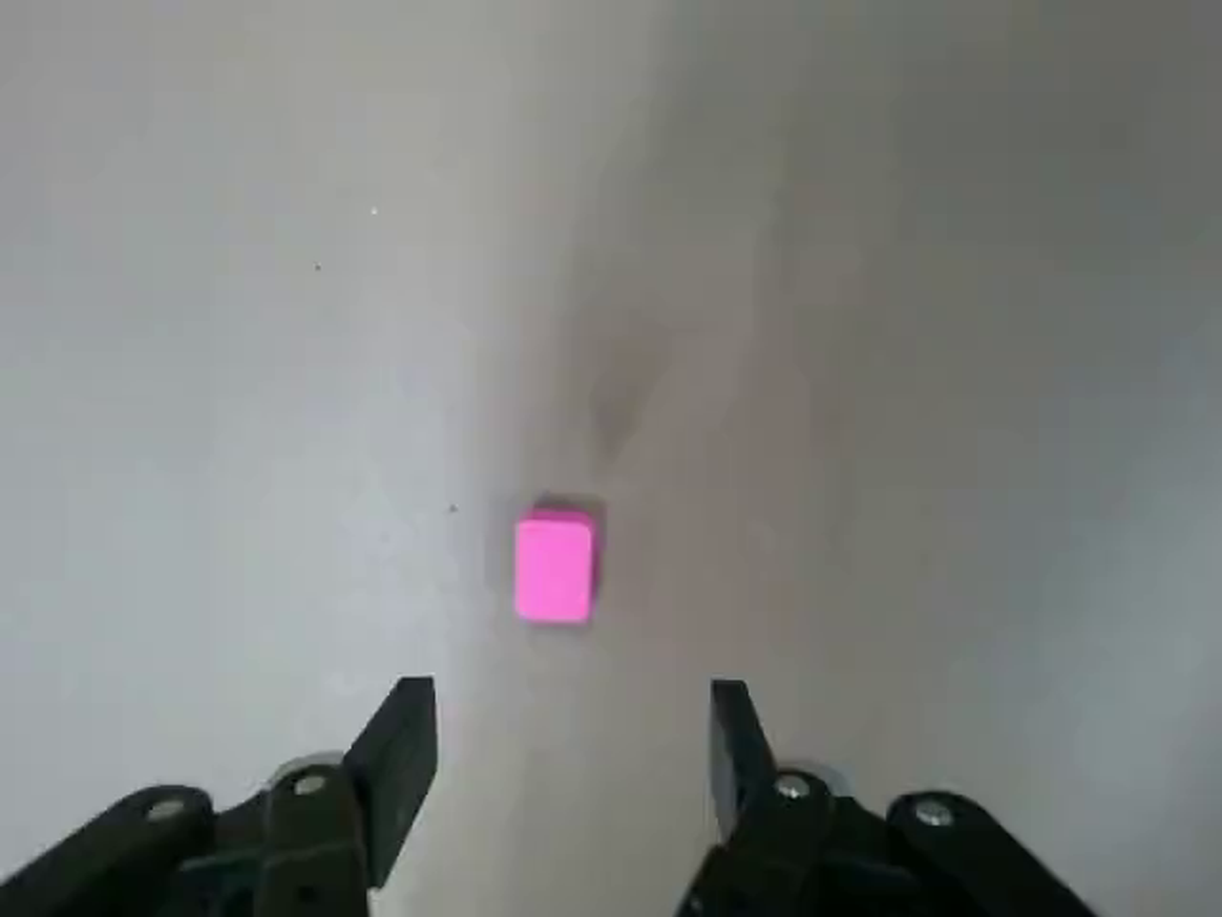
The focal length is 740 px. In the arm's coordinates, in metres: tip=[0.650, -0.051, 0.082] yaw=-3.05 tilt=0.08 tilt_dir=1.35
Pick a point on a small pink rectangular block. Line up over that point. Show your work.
Small pink rectangular block: at (554, 553)
Where the gripper would land: (598, 578)
Offset right in the picture ≈ -0.013 m
Offset up in the picture ≈ 0.010 m
Picture right, in the arm's axes = (cos(yaw), sin(yaw)) = (cos(-3.05), sin(-3.05)) = (-0.996, -0.091)
Picture up, in the arm's axes = (-sin(yaw), cos(yaw)) = (0.091, -0.996)
Move = offset right × picture right + offset up × picture up = -0.013 × (-0.996, -0.091) + 0.010 × (0.091, -0.996) = (0.014, -0.009) m
New position = tip + move = (0.650, -0.051) + (0.014, -0.009) = (0.664, -0.060) m
Length of the move = √(0.014² + (-0.009)²) = 0.017 m
Already lined up (within 0.02 m)? 0.017 < 0.02, so yes
